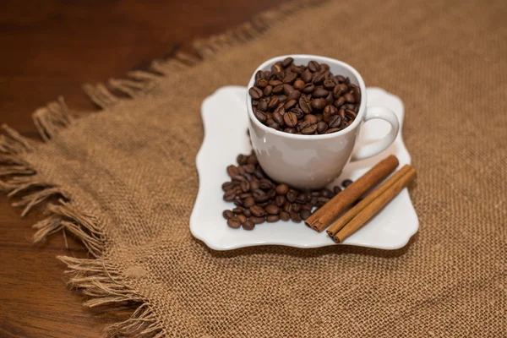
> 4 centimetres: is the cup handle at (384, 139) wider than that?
No.
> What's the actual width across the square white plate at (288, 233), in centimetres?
roughly 14.4 centimetres
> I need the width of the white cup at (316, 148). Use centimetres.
Approximately 8.5 centimetres.
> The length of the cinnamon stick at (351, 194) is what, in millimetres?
It measures roughly 73 millimetres.
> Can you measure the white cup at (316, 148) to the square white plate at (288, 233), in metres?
That's roughly 0.060 metres.
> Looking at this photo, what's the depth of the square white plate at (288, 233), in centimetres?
50.6 centimetres from the camera.
